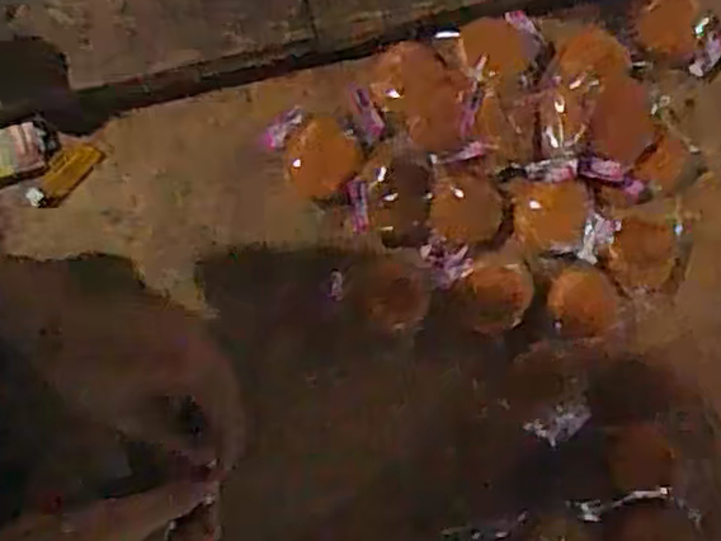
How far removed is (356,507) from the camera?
0.881 meters

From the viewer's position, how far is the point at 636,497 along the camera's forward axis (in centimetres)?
86.5

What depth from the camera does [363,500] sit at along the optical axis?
0.882 meters

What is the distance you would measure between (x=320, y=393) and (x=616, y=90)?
45.7cm

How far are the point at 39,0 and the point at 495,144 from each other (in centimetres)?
47.6

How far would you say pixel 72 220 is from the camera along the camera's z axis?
2.868ft

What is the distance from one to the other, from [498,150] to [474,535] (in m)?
0.398

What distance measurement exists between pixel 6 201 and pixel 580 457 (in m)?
0.644

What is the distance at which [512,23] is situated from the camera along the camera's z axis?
91.2 centimetres

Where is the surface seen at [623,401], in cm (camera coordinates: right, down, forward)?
(27.6, 13.8, 88.1)

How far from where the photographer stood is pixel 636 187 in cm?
90.3

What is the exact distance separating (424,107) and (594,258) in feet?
0.786

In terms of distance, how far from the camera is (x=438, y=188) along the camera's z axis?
88.5 centimetres

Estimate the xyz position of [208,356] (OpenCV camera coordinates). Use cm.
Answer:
(-16.0, 9.0, 89.4)

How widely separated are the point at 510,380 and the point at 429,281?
0.441 ft

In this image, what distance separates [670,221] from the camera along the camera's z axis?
2.972 ft

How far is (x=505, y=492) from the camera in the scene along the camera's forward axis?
2.860ft

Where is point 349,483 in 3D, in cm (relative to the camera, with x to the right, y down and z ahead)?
(-1.1, 22.3, 88.6)
